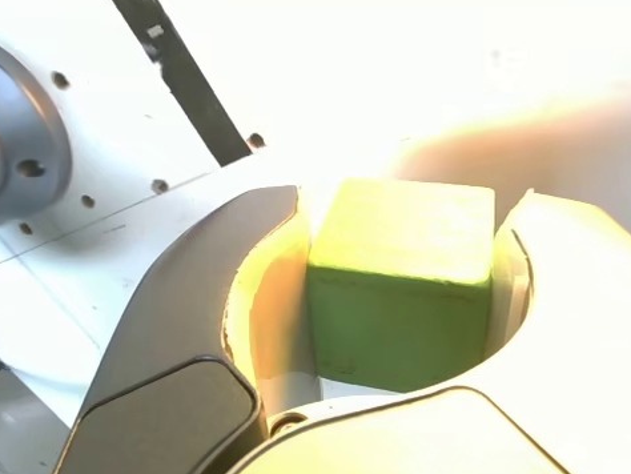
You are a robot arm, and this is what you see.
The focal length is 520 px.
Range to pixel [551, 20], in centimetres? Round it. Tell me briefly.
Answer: The camera sees pixel [551, 20] at a depth of 19 cm.
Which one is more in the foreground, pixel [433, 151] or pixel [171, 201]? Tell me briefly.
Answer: Comparing pixel [433, 151] with pixel [171, 201], the nearer to the camera is pixel [433, 151].
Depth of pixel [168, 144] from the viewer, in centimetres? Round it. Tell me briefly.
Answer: Pixel [168, 144] has a depth from the camera of 26 cm.
